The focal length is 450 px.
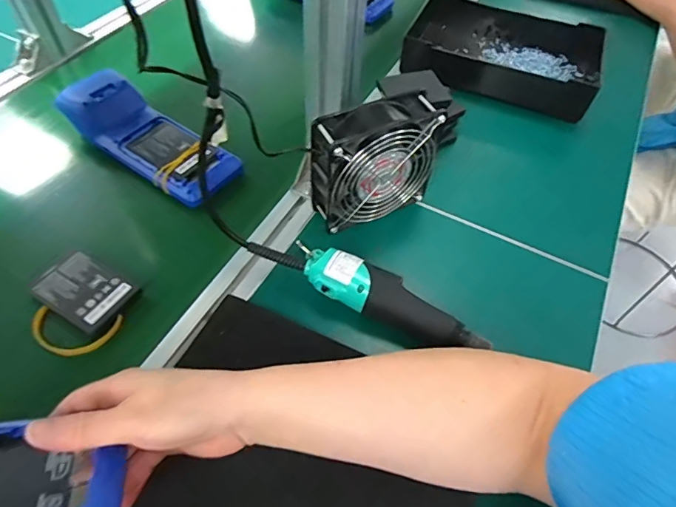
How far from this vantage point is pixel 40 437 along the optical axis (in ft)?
0.81

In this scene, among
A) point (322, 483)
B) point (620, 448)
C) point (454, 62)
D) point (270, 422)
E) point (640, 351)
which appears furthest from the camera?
point (640, 351)

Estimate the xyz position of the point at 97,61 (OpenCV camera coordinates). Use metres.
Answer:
(-0.359, -0.287, 0.668)

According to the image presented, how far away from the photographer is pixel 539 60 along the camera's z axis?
25.69 inches

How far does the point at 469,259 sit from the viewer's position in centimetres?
48.2

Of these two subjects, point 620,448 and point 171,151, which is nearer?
point 620,448

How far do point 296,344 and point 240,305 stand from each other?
6.4cm

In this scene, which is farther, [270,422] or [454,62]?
[454,62]

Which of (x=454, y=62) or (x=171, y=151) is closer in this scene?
(x=171, y=151)

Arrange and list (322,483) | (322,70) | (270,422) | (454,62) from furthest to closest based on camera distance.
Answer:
(454,62), (322,70), (322,483), (270,422)

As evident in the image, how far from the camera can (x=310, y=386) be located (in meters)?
0.28

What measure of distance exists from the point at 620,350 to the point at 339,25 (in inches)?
46.13

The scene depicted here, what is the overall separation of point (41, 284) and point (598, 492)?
1.483 feet

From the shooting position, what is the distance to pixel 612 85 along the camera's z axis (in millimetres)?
640

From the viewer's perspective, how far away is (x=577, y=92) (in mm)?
557

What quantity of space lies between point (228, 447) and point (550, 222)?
0.40m

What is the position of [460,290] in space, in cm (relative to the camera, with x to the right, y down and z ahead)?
(13.2, 4.0, 47.9)

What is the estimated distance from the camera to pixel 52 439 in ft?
0.82

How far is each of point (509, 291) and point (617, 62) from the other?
0.46 meters

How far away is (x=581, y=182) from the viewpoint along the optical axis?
1.774ft

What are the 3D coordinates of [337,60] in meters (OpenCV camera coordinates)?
(0.000, -0.172, 0.398)

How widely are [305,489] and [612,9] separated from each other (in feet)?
2.91

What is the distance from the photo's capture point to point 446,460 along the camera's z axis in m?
0.29
